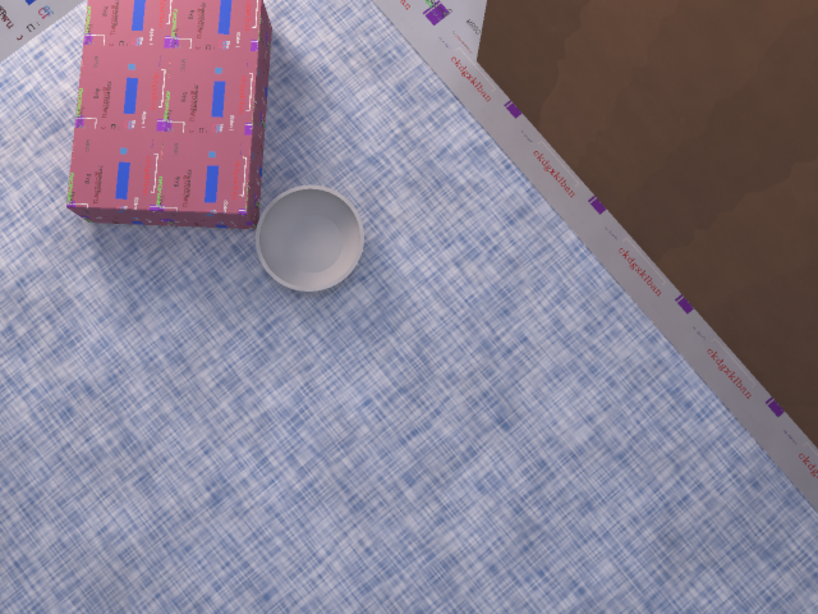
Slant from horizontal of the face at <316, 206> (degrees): 37
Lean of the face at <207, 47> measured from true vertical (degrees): 90
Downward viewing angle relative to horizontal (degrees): 81
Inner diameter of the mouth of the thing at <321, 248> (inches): 3.1
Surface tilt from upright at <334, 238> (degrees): 89
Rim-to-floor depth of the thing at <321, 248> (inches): 0.8
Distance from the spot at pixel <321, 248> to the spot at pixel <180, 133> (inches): 5.5
